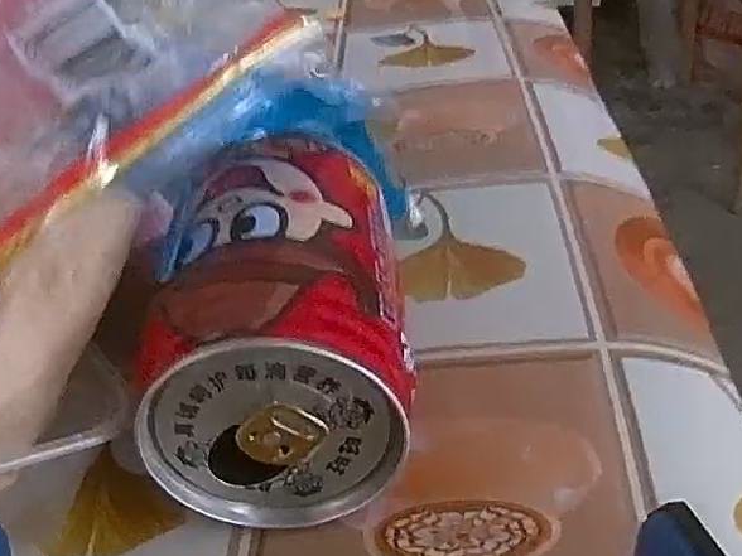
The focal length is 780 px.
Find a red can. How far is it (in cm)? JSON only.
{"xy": [271, 357], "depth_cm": 15.2}
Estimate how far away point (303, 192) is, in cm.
18.9
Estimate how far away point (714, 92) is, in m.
1.370
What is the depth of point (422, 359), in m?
0.226
